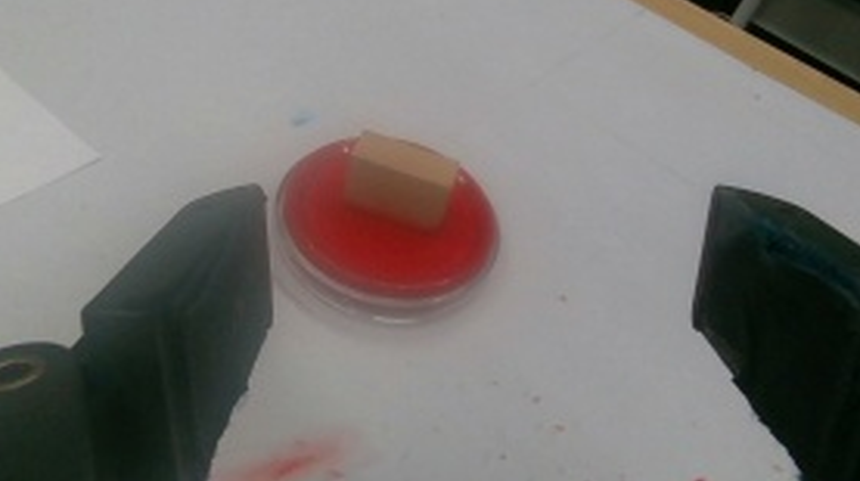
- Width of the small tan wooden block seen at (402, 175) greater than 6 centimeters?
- no
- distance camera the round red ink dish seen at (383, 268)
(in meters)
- The camera is 0.22 meters from the round red ink dish seen at (383, 268).
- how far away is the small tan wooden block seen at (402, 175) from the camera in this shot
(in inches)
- Roughly 9 inches.
